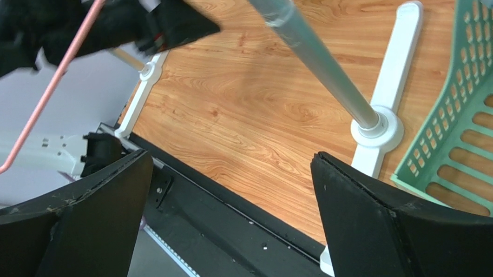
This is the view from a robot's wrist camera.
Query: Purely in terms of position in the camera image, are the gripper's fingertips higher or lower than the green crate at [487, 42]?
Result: Lower.
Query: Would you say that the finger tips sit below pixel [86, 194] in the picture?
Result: No.
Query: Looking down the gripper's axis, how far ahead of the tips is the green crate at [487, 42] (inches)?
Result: Around 6.8 inches.
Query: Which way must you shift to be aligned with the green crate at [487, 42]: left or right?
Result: Right.
